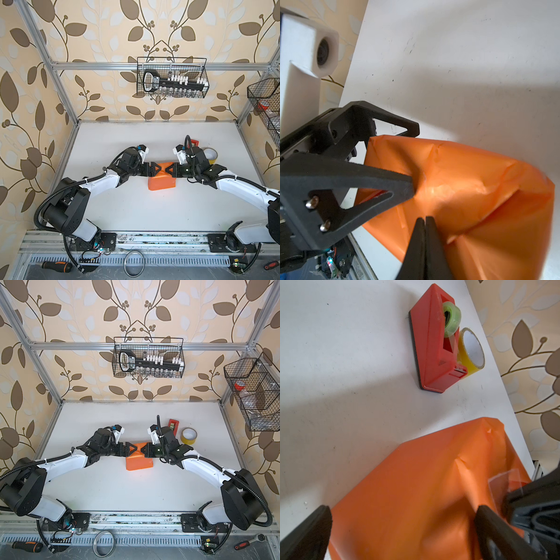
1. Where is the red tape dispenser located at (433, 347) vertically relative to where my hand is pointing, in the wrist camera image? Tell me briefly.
A correction of 7.4 cm up.
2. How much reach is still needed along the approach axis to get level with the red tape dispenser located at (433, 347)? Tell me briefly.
Around 22.4 cm forward.
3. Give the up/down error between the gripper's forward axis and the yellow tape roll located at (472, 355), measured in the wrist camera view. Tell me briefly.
Just 5.7 cm up.
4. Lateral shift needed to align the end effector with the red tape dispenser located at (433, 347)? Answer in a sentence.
It's 5.2 cm right.
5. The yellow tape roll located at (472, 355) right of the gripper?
yes
